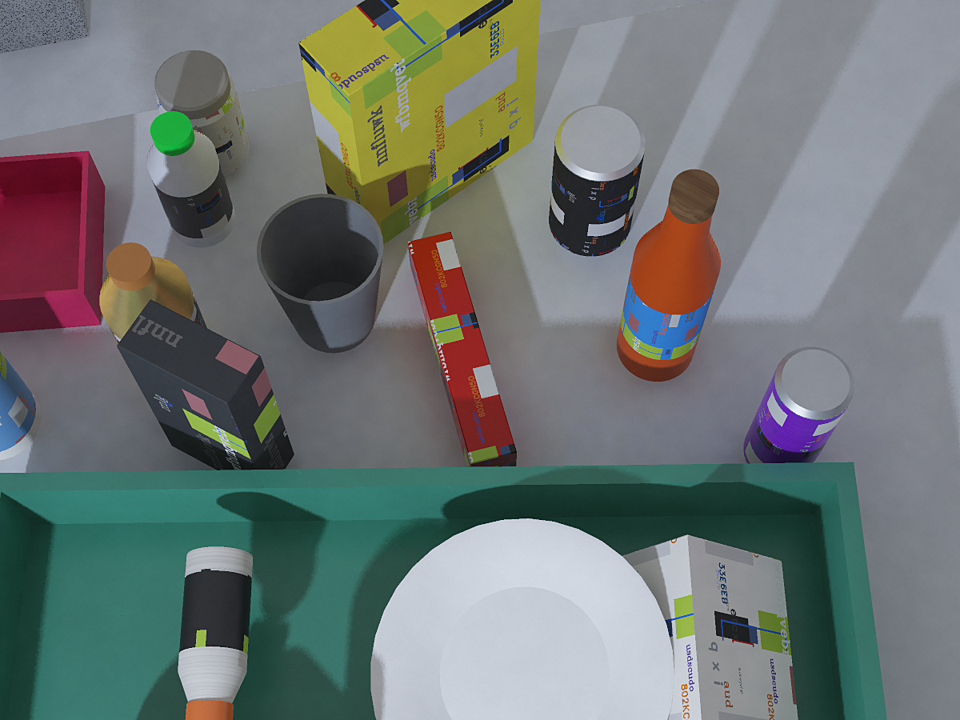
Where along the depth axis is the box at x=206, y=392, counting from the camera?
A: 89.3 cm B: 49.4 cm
A
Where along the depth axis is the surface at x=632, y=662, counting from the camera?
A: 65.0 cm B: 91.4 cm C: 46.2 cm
B
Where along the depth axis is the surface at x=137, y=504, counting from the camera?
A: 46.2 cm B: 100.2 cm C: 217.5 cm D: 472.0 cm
B
